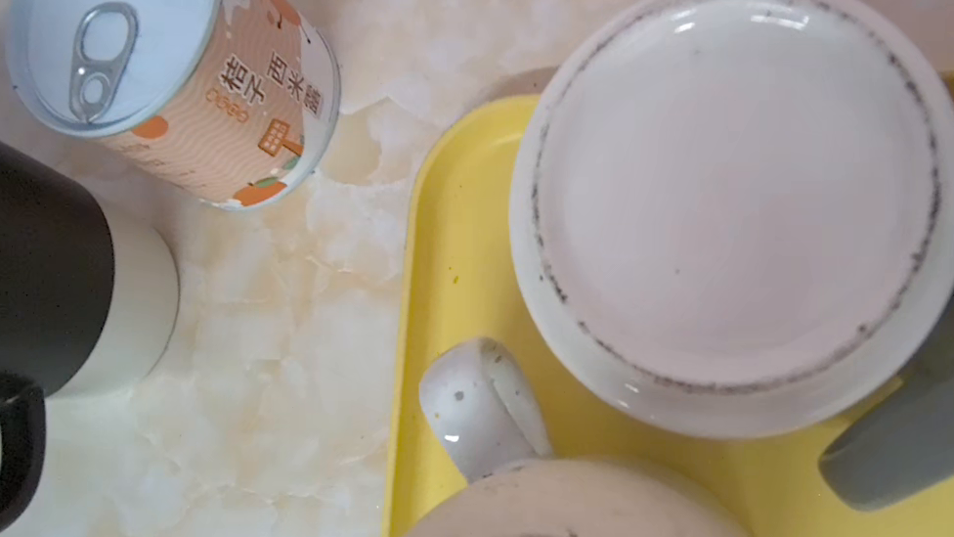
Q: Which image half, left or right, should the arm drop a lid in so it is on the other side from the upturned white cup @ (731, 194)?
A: left
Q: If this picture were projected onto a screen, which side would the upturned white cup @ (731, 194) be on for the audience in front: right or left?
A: right
